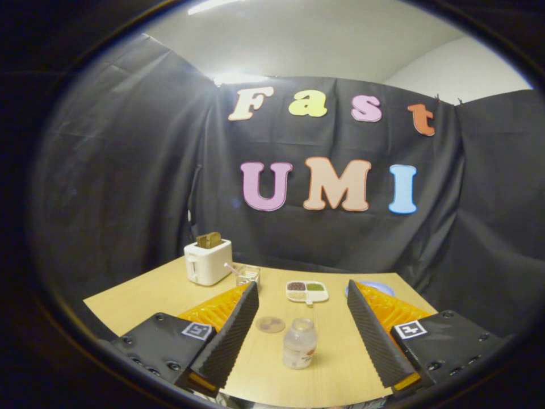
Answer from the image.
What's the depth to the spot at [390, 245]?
Around 80.2 cm.
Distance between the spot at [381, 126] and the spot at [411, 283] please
Around 105.5 cm.
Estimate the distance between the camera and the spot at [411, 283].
Around 71.0 cm.
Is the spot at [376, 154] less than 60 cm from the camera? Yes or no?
No.
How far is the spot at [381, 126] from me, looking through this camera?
Around 86.5 cm.
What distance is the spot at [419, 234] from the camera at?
Around 74.4 cm.
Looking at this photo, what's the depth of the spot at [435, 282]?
Around 66.7 cm.
